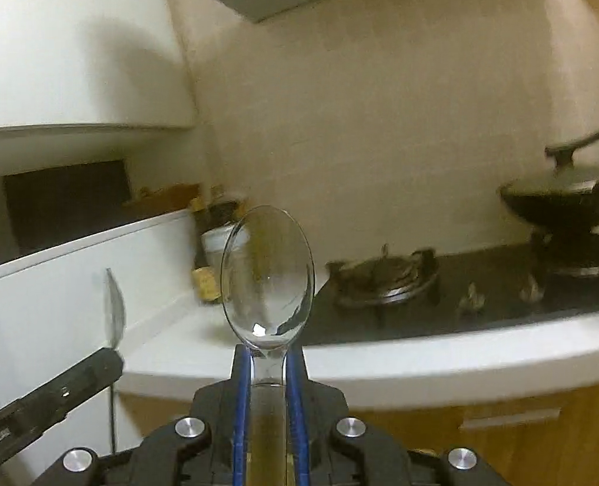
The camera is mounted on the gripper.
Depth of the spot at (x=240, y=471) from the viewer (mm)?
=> 65
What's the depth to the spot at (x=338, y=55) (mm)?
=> 896
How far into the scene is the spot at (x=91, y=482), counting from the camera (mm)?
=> 53
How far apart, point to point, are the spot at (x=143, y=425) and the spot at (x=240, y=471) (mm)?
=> 711
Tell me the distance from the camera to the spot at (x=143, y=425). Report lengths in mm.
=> 622
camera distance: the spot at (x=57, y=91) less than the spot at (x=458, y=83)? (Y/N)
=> Y.
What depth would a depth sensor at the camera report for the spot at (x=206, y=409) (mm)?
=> 84
